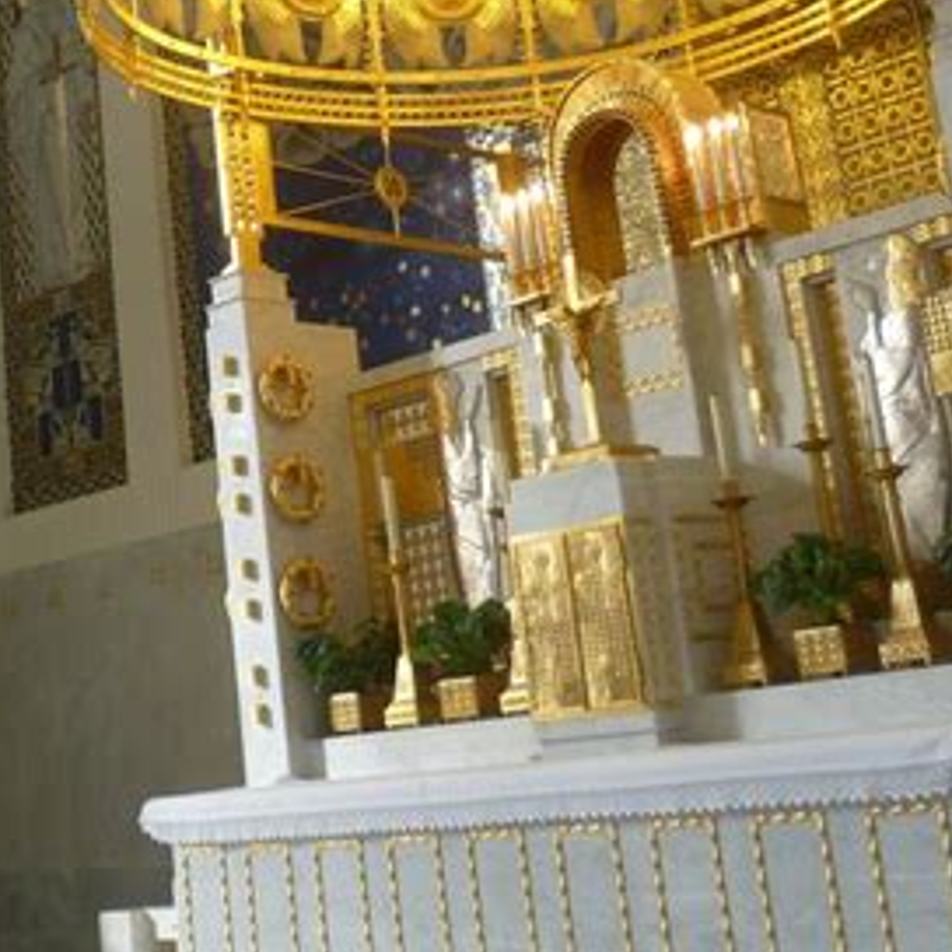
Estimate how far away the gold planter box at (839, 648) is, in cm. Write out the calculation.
Edges: (792, 654), (877, 647)
True span ≈ 28.8 cm
Span in the image = √((877 − 792)² + (654 − 647)²) = 85 px
Focal length ≈ 1940 px
Distance from the camera = focal length × true span / span in the image = 1940 × 28.8 / 85 = 657.3 cm
